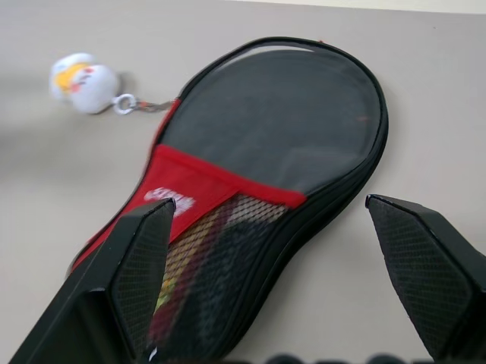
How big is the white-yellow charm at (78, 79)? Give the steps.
Real span ≈ 6.4 cm
Endpoints: (53, 66), (113, 98)
Span in pixels = sqrt((113 - 53)^2 + (98 - 66)^2) = 68 px
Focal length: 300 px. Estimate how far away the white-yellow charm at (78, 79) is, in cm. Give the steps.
Distance = focal length * real span / span in pixels = 300 * 6.4 / 68 = 28.2 cm
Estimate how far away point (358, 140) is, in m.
0.23
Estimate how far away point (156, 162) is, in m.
0.24
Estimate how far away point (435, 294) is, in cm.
7.0
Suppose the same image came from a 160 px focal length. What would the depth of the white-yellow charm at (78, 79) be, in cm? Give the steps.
Distance = focal length * real span / span in pixels = 160 * 6.4 / 68 = 15.1 cm
